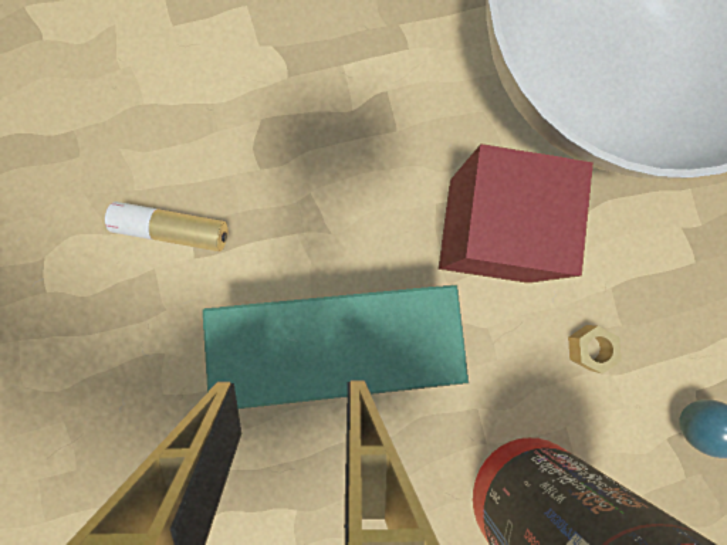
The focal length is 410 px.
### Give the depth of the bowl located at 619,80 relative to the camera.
The depth is 8.3 inches.

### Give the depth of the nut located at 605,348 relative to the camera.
The depth is 7.8 inches.

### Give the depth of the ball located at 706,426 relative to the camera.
The depth is 7.1 inches.

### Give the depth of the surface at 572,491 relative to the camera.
The depth is 5.6 inches.

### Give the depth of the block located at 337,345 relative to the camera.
The depth is 6.1 inches.

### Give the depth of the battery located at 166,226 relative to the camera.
The depth is 7.2 inches.

